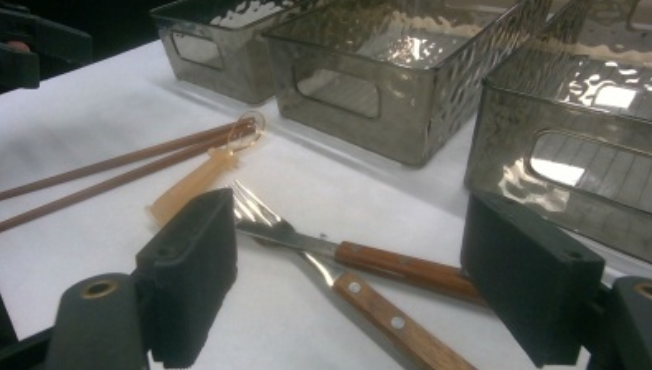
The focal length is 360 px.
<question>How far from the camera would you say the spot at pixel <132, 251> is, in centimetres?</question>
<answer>22.7 centimetres</answer>
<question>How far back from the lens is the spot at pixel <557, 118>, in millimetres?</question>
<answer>178 millimetres</answer>
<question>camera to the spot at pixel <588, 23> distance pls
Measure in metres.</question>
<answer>0.363 metres</answer>
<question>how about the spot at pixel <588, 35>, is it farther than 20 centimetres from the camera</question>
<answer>yes</answer>
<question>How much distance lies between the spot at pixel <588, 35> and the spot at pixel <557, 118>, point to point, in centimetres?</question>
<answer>27.0 centimetres</answer>
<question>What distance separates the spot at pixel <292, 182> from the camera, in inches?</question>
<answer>10.5 inches</answer>
